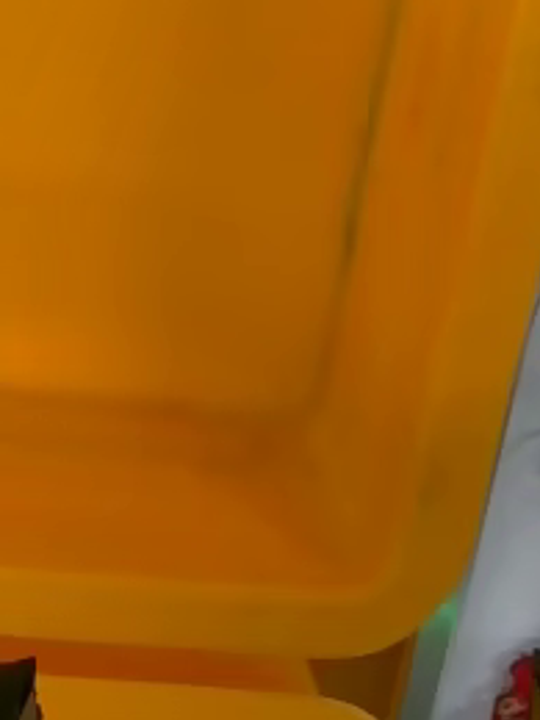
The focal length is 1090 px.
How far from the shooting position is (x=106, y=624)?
0.224 meters

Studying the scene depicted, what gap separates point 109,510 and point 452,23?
4.90 inches

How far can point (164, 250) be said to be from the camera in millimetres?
262

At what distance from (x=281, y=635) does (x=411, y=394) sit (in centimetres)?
5.5

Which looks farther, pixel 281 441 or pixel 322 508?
pixel 281 441

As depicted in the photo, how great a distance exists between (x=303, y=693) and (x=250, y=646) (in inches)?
0.73

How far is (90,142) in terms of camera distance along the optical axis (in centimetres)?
24.9

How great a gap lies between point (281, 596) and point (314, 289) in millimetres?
78

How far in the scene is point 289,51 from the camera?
0.245 metres

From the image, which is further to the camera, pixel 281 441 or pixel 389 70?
pixel 281 441

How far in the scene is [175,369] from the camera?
0.275m

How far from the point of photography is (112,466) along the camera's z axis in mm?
255

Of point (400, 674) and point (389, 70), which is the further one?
point (400, 674)

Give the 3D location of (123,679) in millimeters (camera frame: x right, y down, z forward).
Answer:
(-29, 63, 233)

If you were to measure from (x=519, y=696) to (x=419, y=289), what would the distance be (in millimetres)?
152

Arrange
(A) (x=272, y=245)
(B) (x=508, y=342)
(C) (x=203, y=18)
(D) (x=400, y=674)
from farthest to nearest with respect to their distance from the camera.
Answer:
(D) (x=400, y=674) → (A) (x=272, y=245) → (C) (x=203, y=18) → (B) (x=508, y=342)

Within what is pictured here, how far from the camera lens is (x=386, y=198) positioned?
0.815 feet

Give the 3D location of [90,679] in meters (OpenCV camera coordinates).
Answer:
(-0.036, 0.063, 0.231)

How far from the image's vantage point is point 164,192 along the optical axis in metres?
0.256

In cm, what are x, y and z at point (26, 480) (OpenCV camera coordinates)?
(-5.3, 2.5, 24.5)

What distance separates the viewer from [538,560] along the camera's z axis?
0.310m

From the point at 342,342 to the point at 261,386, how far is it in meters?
0.024

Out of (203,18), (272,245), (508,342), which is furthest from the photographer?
(272,245)
